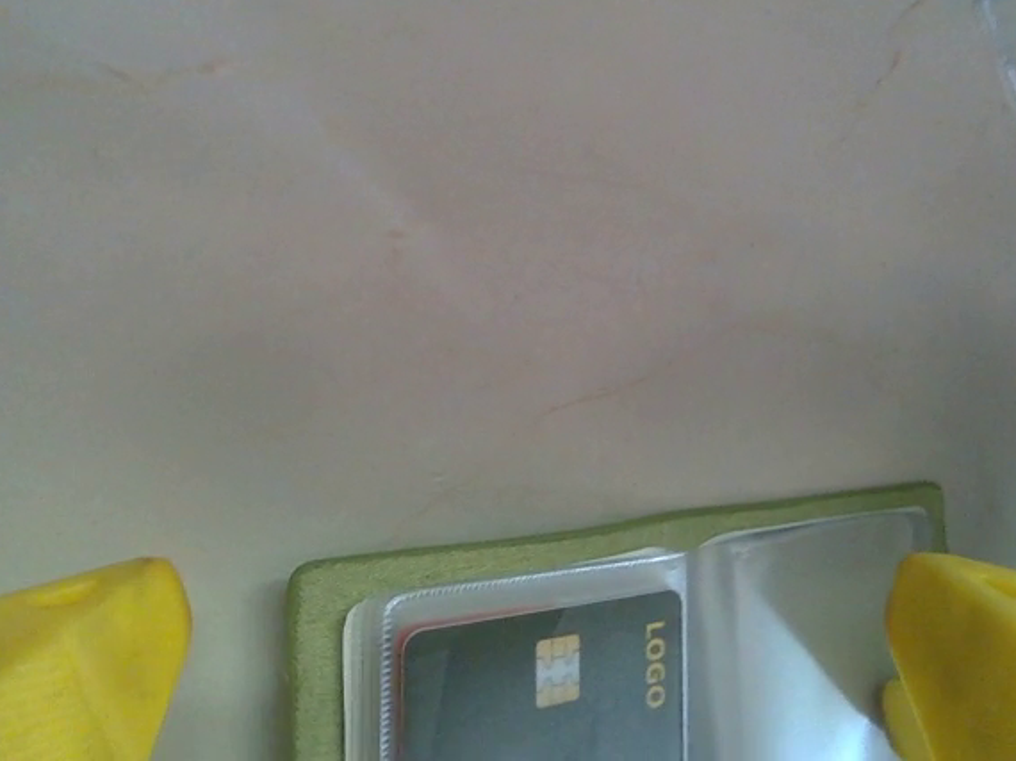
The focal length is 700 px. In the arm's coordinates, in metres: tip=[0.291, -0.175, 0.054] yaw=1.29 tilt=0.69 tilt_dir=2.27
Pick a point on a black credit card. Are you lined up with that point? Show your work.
Black credit card: pixel (571, 681)
Going straight down, the gripper lands at: (454, 547)
Error right in the image ≈ 0.019 m
Error up in the image ≈ -0.024 m
Image right, in the arm's axes = (cos(yaw), sin(yaw)) = (cos(1.29), sin(1.29)) = (0.277, 0.961)
Image up, in the arm's axes = (-sin(yaw), cos(yaw)) = (-0.961, 0.277)
Move = error right × image right + error up × image up = 0.019 × (0.277, 0.961) + (-0.024) × (-0.961, 0.277) = (0.028, 0.012) m
New position = tip + move = (0.291, -0.175) + (0.028, 0.012) = (0.319, -0.163) m
Length of the move = √(0.028² + 0.012²) = 0.030 m
Lined up (within 0.02 m)? 0.030 ≥ 0.02, so no
